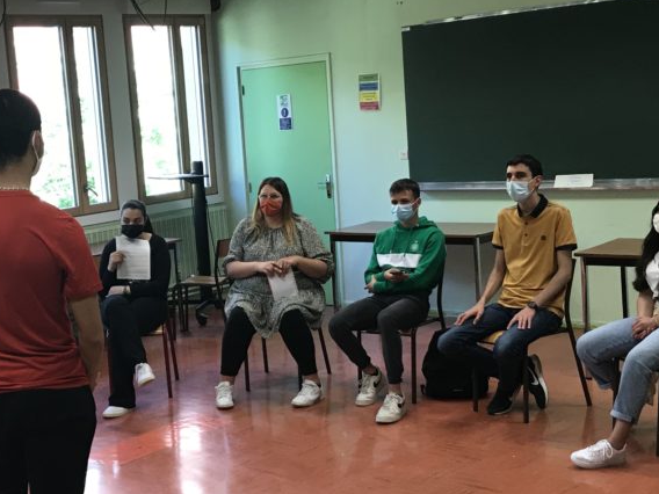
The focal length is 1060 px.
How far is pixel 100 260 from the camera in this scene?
22.9 ft

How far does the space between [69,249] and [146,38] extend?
22.0ft

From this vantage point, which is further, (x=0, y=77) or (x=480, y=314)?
(x=0, y=77)

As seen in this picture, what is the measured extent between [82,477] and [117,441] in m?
2.74

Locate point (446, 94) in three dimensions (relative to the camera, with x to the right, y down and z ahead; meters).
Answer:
(0.85, -1.12, 8.00)

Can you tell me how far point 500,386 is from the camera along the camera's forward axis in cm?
556

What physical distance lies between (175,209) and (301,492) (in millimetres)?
4901

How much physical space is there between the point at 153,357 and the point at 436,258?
8.11 feet

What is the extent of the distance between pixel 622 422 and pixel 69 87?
5.39 metres

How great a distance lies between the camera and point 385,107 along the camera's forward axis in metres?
8.41

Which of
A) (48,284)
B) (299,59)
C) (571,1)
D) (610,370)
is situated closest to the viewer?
(48,284)

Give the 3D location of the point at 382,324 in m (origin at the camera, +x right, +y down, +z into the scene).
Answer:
(0.28, 0.42, 5.80)

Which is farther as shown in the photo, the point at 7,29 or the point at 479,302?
the point at 7,29

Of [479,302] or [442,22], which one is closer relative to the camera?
[479,302]

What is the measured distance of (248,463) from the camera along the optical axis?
4.98m

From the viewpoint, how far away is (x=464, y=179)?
315 inches

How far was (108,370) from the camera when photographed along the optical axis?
6780 mm

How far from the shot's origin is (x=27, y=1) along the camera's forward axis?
804 centimetres

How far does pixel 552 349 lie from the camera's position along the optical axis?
278 inches

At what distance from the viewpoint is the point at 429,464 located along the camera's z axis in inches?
191

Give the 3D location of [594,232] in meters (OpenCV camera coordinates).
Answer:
(1.79, -0.10, 7.46)

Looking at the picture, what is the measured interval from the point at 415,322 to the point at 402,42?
10.00 ft

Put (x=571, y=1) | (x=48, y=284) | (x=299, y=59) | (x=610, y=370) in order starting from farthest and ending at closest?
1. (x=299, y=59)
2. (x=571, y=1)
3. (x=610, y=370)
4. (x=48, y=284)
